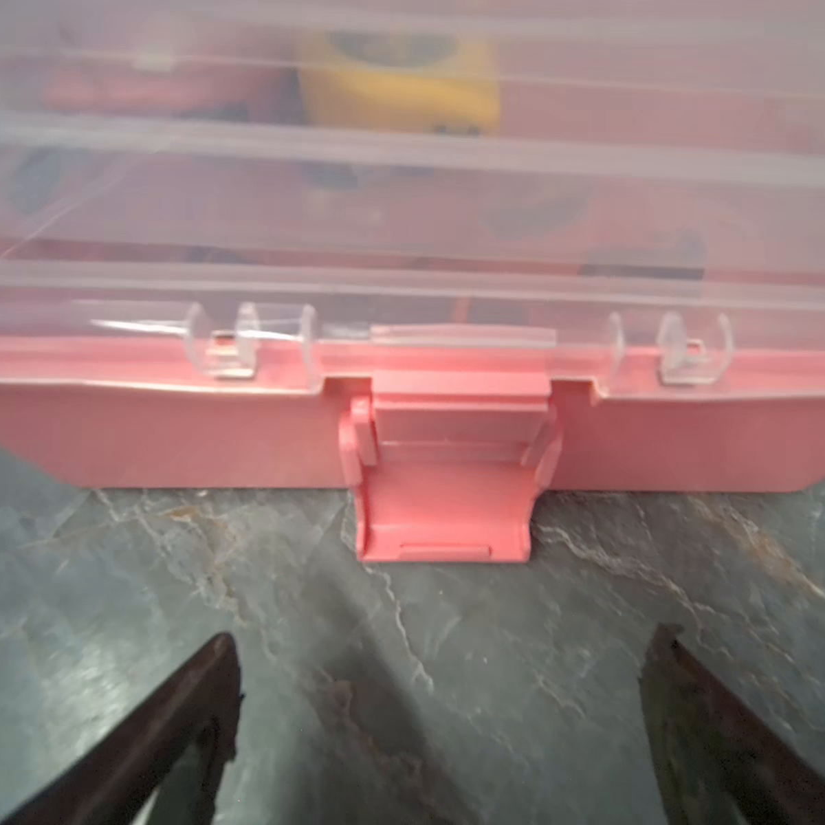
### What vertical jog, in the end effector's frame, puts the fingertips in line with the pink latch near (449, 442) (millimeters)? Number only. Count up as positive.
41

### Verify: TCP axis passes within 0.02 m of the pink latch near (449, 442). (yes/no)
no

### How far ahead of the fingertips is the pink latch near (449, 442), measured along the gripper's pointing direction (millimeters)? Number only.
16

